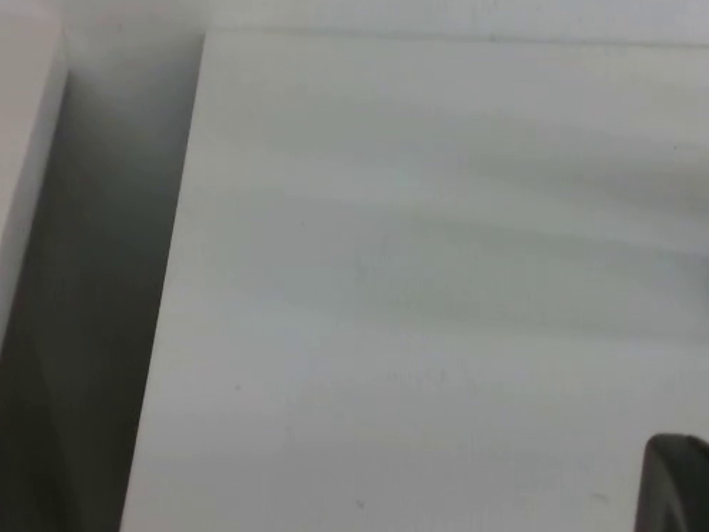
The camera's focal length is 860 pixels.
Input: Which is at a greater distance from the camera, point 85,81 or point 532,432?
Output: point 85,81
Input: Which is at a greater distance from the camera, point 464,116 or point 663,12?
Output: point 663,12
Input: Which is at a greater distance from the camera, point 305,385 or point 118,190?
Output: point 118,190
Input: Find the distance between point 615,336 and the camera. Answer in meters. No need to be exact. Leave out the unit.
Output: 0.37
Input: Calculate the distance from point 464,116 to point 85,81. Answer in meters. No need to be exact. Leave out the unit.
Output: 0.27
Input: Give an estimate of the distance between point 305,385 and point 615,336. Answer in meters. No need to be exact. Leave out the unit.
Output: 0.14
